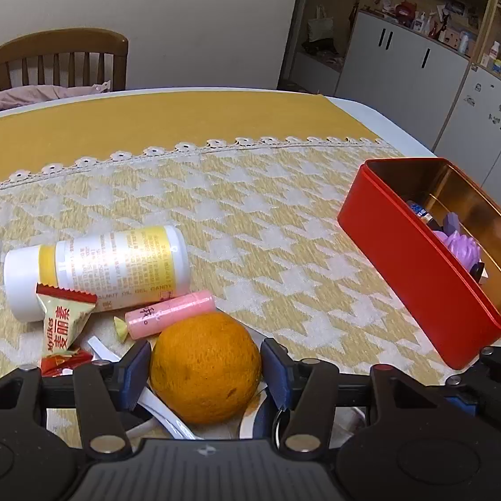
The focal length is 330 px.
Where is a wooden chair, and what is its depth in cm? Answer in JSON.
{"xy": [59, 59], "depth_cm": 81.8}
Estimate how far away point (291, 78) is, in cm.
274.8
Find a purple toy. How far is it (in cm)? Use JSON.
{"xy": [460, 247], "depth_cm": 21.5}
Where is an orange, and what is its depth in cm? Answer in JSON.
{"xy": [204, 370], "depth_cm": 12.7}
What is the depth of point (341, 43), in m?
2.27
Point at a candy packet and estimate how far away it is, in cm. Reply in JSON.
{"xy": [62, 321], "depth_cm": 16.3}
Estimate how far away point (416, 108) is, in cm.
169.9
